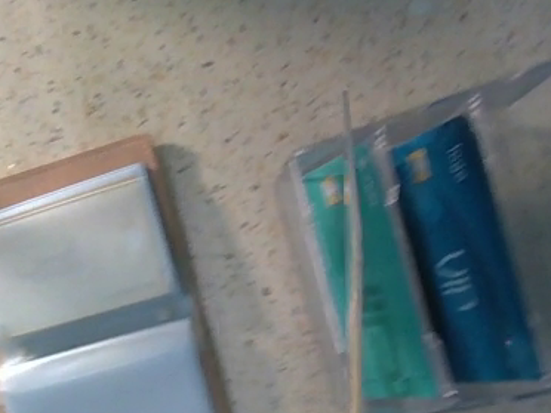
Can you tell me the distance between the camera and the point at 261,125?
263 mm

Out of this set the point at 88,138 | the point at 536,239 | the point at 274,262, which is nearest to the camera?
the point at 536,239

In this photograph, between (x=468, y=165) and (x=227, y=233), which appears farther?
(x=227, y=233)

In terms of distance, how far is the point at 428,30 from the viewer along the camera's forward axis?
0.811 feet

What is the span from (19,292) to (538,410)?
233mm

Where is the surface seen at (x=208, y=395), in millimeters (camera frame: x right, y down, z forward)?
(-29, 83, 251)

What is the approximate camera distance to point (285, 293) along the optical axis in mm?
254

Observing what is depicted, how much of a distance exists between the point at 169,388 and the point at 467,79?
18.4 centimetres

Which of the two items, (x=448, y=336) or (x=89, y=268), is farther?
(x=89, y=268)

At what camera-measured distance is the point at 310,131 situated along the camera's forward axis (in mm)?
257

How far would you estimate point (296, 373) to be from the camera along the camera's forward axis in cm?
25.0

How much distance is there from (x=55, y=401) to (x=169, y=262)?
8.2 cm

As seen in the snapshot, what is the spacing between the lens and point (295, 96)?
260 millimetres

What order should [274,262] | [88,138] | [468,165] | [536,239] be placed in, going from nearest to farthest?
[468,165] < [536,239] < [274,262] < [88,138]

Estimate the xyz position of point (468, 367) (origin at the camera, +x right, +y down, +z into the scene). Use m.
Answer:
(0.069, 0.057, 0.196)

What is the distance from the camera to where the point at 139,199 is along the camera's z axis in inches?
10.33

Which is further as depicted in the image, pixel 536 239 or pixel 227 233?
pixel 227 233

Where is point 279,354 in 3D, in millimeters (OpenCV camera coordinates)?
(2, 65, 253)

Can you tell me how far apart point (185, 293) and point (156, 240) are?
27 mm

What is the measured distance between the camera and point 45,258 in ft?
0.890

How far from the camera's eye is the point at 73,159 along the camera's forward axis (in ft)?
0.913

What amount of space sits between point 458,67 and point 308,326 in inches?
5.01

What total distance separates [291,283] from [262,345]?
3.0 centimetres
